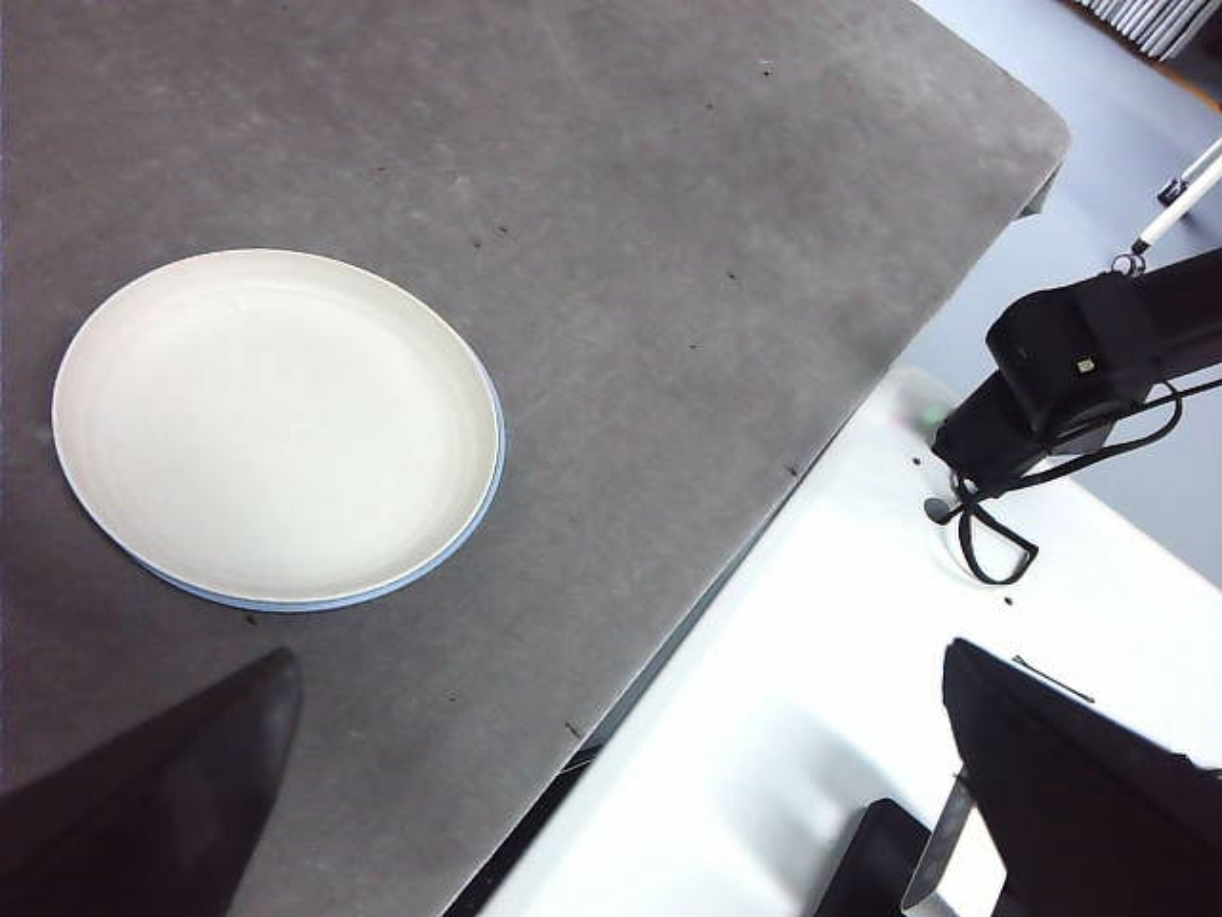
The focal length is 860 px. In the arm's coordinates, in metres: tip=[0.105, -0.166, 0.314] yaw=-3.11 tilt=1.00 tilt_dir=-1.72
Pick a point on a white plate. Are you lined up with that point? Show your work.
White plate: at (277, 428)
Going straight down, the gripper lands: below the image
Gap right in the image ≈ -0.112 m
Gap up in the image ≈ 0.229 m
Image right, in the arm's axes = (cos(yaw), sin(yaw)) = (cos(-3.11), sin(-3.11)) = (-1.000, -0.032)
Image up, in the arm's axes = (-sin(yaw), cos(yaw)) = (0.032, -1.000)
Move = gap right × image right + gap up × image up = -0.112 × (-1.000, -0.032) + 0.229 × (0.032, -1.000) = (0.119, -0.225) m
Goal = tip + move = (0.105, -0.166) + (0.119, -0.225) = (0.224, -0.391) m
Length of the move = √(0.119² + (-0.225)²) = 0.255 m
Lined up (within 0.02 m)? 0.255 ≥ 0.02, so no
